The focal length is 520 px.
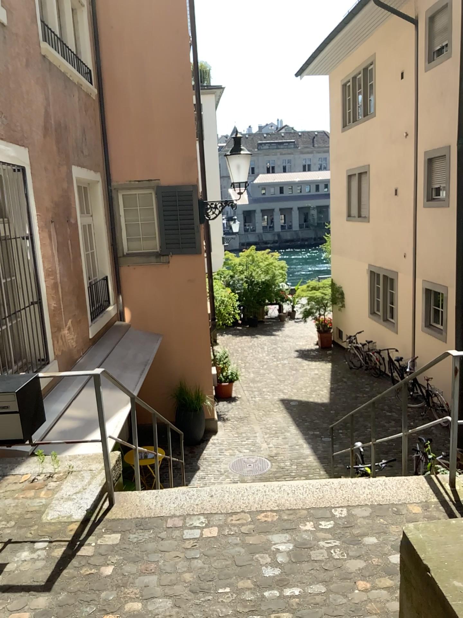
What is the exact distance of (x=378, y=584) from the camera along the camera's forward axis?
246cm

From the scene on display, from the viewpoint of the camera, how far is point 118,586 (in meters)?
2.57

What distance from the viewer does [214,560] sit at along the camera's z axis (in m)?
2.71

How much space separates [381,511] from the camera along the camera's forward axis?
306 cm

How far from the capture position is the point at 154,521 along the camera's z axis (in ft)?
10.0

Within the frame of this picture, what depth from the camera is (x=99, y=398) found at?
3201 mm

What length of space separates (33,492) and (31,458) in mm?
560

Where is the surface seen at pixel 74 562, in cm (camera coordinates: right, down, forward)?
(-83, 135, 273)

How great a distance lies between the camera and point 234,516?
3.08 metres

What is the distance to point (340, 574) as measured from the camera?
254cm

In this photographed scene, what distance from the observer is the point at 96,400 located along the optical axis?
10.5 ft

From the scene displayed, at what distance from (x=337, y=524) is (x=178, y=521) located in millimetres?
928

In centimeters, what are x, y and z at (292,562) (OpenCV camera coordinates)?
(31, 132, 266)

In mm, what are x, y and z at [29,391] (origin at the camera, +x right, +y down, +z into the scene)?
(-1169, 482, 2961)
